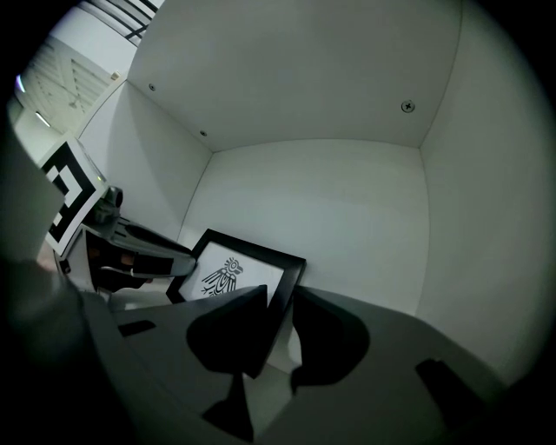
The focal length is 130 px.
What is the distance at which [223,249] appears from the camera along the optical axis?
0.148 metres

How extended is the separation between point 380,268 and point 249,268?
128 mm

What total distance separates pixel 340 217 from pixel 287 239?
0.062 m

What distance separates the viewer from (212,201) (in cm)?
21.7

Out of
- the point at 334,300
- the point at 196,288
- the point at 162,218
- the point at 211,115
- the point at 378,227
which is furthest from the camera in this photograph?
the point at 162,218

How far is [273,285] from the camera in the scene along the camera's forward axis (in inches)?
4.63

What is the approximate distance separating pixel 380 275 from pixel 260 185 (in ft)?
0.588

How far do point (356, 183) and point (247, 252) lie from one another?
0.466 ft

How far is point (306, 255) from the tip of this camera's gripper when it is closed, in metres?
0.047

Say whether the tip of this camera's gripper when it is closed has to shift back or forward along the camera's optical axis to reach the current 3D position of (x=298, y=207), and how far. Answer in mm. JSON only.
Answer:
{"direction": "forward", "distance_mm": 44}

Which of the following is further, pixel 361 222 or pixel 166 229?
pixel 166 229

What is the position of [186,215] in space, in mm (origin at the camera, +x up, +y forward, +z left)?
(14, 244, 199)

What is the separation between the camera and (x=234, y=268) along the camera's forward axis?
0.439 feet

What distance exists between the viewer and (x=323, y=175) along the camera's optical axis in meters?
0.149

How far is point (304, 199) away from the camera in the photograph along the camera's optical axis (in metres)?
0.150

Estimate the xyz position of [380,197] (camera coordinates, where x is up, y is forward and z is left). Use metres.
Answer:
(0.026, 0.118, -0.105)

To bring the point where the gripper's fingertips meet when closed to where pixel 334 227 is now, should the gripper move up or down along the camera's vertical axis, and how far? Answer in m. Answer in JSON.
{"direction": "up", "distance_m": 0.048}

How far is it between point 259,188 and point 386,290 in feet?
0.627

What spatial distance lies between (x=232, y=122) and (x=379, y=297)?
0.291 meters

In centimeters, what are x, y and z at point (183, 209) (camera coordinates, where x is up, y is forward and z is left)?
(2.7, 24.1, 20.4)

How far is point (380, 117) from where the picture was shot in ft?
0.324

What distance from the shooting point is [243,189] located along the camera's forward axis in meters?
0.192

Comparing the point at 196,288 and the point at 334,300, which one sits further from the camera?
the point at 196,288

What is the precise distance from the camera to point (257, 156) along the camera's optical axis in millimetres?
202

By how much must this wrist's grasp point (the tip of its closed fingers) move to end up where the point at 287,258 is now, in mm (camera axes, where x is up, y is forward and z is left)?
(18, 19, -14)

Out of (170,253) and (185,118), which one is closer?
(170,253)

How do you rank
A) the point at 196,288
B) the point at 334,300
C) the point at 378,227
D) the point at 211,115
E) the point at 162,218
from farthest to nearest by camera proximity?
the point at 162,218 → the point at 211,115 → the point at 196,288 → the point at 378,227 → the point at 334,300
